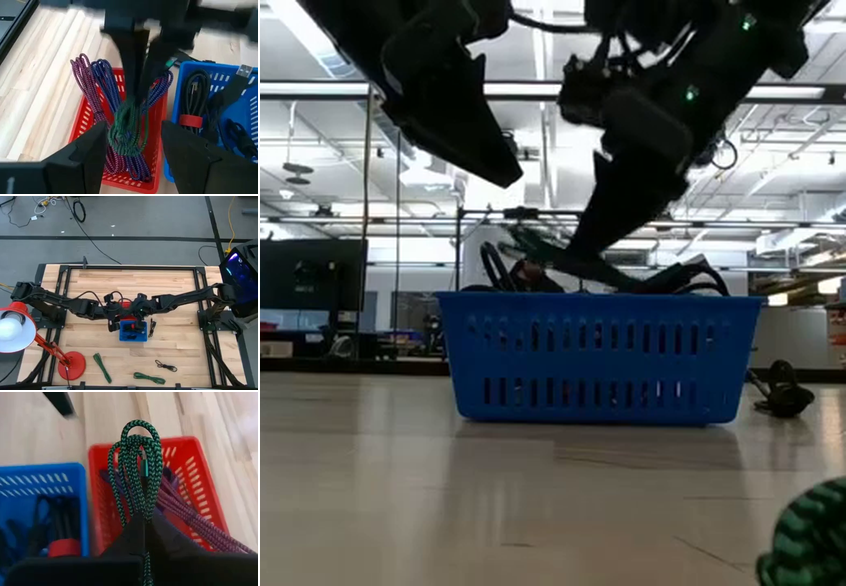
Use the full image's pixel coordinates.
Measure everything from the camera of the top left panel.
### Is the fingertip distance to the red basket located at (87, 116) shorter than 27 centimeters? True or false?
true

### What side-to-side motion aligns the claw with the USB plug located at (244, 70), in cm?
right 12.2 centimeters

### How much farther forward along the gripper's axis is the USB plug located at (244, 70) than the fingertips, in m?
0.087 meters

